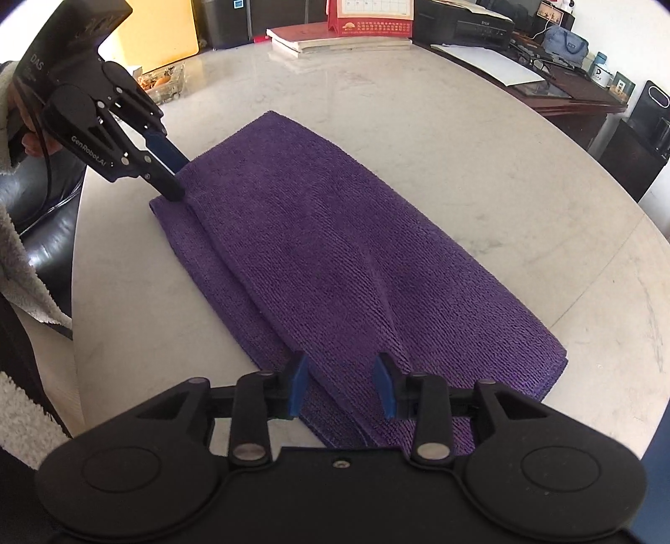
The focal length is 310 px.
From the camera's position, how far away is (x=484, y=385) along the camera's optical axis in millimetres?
83

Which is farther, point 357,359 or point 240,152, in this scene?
point 240,152

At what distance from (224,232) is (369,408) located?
16.1 cm

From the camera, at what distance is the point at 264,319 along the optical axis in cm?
19.0

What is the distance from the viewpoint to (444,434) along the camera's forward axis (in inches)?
2.40

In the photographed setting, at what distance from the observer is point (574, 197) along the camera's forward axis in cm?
28.8

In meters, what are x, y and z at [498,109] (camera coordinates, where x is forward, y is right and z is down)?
(0.390, 0.248, -0.281)

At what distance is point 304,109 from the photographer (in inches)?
13.49

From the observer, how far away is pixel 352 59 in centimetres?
46.5

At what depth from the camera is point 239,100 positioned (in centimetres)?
36.4

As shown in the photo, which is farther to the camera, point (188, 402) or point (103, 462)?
point (188, 402)

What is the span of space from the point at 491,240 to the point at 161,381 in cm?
27.2

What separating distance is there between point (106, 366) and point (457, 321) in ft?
0.800

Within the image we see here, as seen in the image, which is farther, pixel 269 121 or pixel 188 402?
pixel 269 121

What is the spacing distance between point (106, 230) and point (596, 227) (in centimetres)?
52.2

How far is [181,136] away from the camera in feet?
1.038

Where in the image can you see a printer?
[465,21]

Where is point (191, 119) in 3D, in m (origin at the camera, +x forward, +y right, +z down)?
(0.339, -0.201, -0.225)
